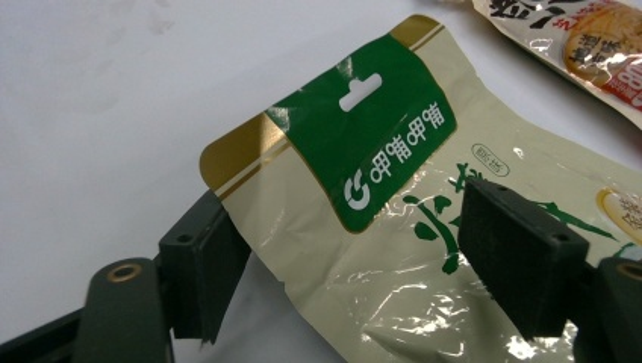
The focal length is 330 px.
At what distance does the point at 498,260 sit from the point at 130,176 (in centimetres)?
13.0

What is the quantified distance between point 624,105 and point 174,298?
0.186 meters

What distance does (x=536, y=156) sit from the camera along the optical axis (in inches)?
5.46

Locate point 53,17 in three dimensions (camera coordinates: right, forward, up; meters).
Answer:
(-0.143, 0.174, 0.088)

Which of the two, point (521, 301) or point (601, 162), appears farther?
point (601, 162)

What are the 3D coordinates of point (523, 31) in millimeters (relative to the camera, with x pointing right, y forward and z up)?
(101, 164, 76)

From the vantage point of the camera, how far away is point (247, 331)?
0.104 meters

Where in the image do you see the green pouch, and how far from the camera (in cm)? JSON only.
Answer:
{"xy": [394, 204], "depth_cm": 12.0}

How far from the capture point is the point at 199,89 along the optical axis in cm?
15.2

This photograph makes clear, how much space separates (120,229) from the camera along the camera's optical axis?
119 millimetres

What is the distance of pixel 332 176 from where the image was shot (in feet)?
0.343

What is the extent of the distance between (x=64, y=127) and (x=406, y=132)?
144 mm

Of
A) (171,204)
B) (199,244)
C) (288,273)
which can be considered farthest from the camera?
(171,204)

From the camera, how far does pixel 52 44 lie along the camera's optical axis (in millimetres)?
164

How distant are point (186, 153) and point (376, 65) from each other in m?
0.083

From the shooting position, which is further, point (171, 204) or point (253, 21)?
point (253, 21)

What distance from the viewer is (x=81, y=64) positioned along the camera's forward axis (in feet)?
0.519

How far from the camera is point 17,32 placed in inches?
6.59
